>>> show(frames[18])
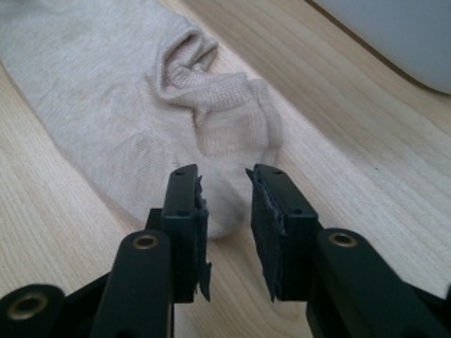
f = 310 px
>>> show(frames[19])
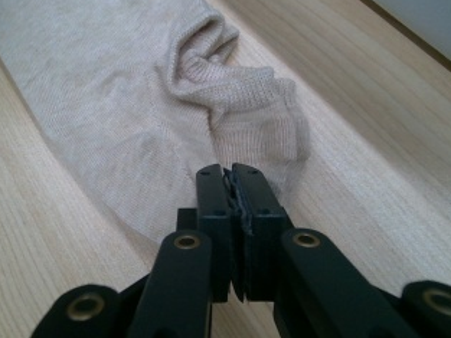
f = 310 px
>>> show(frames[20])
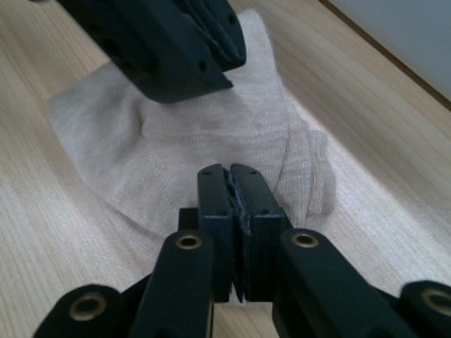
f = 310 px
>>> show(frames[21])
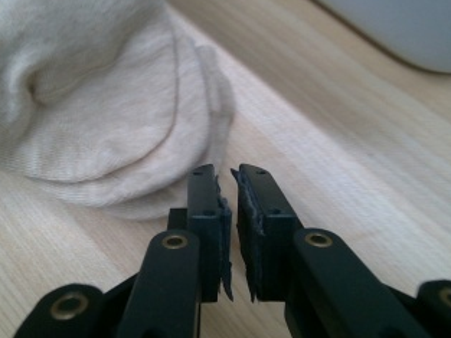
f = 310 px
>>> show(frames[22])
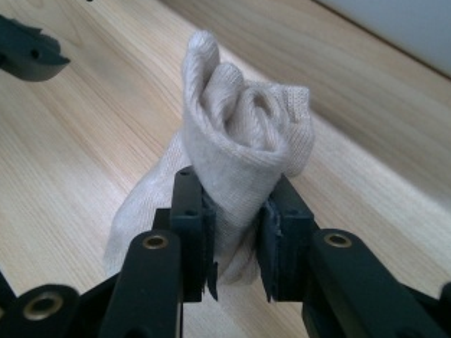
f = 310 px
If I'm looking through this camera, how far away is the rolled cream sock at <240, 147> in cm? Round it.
8 centimetres.

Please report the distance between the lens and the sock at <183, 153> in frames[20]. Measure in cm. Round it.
Somewhere near 11 centimetres.

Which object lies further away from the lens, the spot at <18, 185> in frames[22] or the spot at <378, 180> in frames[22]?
The spot at <18, 185> in frames[22] is further.

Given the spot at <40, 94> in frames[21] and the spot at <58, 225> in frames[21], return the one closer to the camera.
Closer: the spot at <40, 94> in frames[21]

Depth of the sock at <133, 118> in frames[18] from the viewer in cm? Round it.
I'd estimate 15 centimetres.

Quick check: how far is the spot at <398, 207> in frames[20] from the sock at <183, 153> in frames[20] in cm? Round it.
Just about 8 centimetres.

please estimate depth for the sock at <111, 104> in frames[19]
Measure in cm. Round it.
13 centimetres from the camera.

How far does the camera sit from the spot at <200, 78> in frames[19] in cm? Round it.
It's 12 centimetres away.

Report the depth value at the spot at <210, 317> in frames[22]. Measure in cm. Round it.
The camera is 14 centimetres from the spot at <210, 317> in frames[22].

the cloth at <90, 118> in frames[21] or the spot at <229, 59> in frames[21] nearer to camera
Looks like the cloth at <90, 118> in frames[21].

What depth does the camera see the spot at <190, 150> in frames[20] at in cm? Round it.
It's roughly 11 centimetres from the lens.

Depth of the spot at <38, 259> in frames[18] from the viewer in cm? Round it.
Somewhere near 13 centimetres.

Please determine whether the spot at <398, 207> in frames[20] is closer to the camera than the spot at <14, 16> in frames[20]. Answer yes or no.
Yes.

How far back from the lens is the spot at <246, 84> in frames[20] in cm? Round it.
Looks like 11 centimetres.

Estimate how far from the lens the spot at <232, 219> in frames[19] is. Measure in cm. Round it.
That's 7 centimetres.

